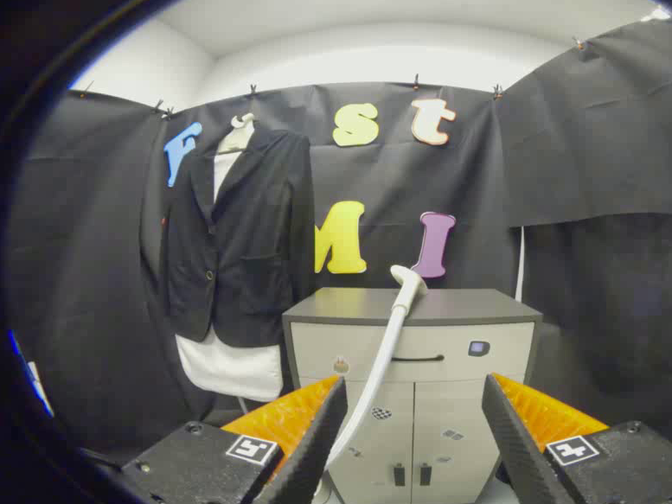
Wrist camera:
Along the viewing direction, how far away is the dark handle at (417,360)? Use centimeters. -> 50.5 centimeters.
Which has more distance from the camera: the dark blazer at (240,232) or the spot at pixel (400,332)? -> The dark blazer at (240,232).
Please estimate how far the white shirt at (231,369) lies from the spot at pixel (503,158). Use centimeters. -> 128.2 centimeters.
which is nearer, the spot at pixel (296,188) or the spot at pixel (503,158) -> The spot at pixel (296,188).
